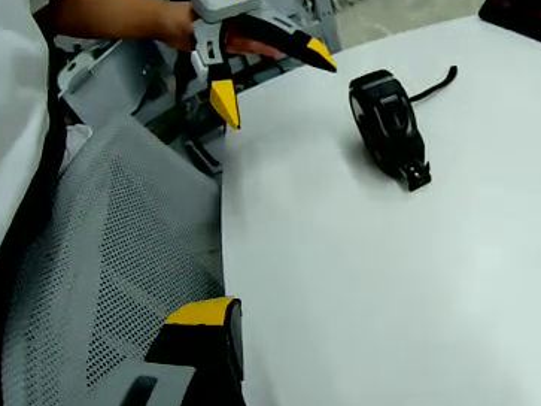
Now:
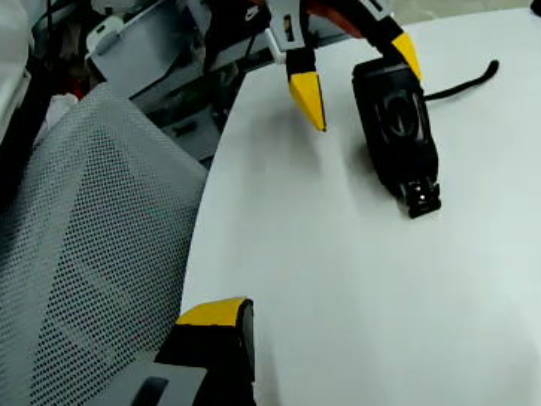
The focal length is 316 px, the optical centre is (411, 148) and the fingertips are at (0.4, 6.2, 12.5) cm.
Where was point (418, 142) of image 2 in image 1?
[408, 134]
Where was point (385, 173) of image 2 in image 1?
[385, 160]
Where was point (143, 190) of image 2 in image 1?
[165, 206]
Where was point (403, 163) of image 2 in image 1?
[398, 151]
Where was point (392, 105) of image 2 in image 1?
[388, 106]
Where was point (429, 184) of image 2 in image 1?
[420, 164]
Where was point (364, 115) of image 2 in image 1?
[367, 117]
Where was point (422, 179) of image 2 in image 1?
[414, 162]
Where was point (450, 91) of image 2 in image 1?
[419, 96]
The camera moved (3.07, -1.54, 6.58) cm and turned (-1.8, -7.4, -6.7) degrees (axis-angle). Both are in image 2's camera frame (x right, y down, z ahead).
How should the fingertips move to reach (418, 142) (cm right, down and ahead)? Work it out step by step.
In image 1: (408, 134)
Lens distortion: small
Corrected for the turn = (408, 134) rotated by (1.8, 7.4, 6.7) degrees = (451, 126)
Parallax in x = 451 − 418 = 33 px
Pixels from centre = 451 − 411 = 40 px
Depth = (focal length × move right − pixels from centre × move ahead) ÷ parallax = (316 × 3.07 − 40 × 6.58) ÷ 33 = (970.12 − 263.2) ÷ 33 = 706.92 ÷ 33 = 21.4 cm
Right of the camera = (x − centre x) × depth ÷ focal length = (418 − 411) × 21.4 ÷ 316 = 0.5 cm
Down from the camera = (y − centre y) × depth ÷ focal length = (142 − 148) × 21.4 ÷ 316 = -0.4 cm
From the fingertips = (right, down, depth) − fingertips = (0.5, -0.4, 21.4) − (0.4, 6.2, 12.5) = (0.1, -6.6, 8.9) cm
Between the fingers? no
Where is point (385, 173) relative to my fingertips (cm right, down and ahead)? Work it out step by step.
In image 1: (385, 160)
Lens distortion: small
Corrected for the turn = (385, 160) rotated by (1.8, 7.4, 6.7) degrees = (425, 149)
Parallax in x = 425 − 385 = 40 px
Pixels from centre = 425 − 411 = 14 px
Depth = (focal length × move right − pixels from centre × move ahead) ÷ parallax = (316 × 3.07 − 14 × 6.58) ÷ 40 = (970.12 − 92.12) ÷ 40 = 878 ÷ 40 = 21.9 cm
Right of the camera = (x − centre x) × depth ÷ focal length = (385 − 411) × 21.9 ÷ 316 = -1.8 cm
Down from the camera = (y − centre y) × depth ÷ focal length = (173 − 148) × 21.9 ÷ 316 = 1.7 cm
From the fingertips = (right, down, depth) − fingertips = (-1.8, 1.7, 21.9) − (0.4, 6.2, 12.5) = (-2.2, -4.5, 9.4) cm
Between the fingers? no
